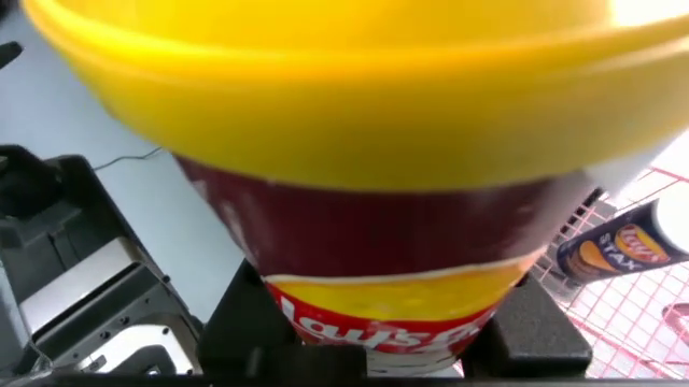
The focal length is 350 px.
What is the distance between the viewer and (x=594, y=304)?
52.6 cm

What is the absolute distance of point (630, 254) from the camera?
0.39 m

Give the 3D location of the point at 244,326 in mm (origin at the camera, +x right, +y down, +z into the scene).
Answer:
(-21, 29, 77)

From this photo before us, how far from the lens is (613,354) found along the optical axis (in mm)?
507

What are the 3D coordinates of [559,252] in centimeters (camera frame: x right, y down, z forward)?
(32.3, 8.7, 52.4)

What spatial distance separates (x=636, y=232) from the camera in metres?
0.37

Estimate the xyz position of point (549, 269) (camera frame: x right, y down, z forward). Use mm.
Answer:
(316, 115, 538)

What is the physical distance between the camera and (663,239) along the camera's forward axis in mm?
345

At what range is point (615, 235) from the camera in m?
0.41

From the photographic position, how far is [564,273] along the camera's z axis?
523mm

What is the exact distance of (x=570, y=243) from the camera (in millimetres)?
502

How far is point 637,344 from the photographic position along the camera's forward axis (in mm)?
507
